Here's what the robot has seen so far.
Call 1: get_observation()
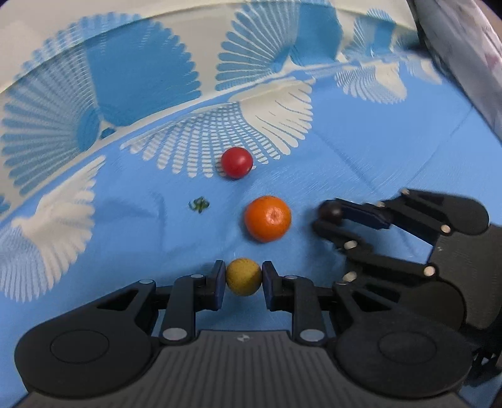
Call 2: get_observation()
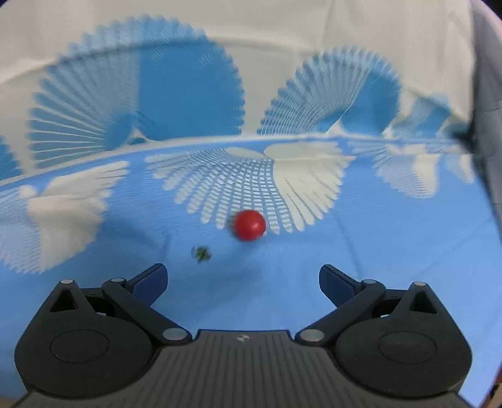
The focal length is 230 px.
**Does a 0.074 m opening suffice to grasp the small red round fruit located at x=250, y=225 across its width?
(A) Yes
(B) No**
(A)

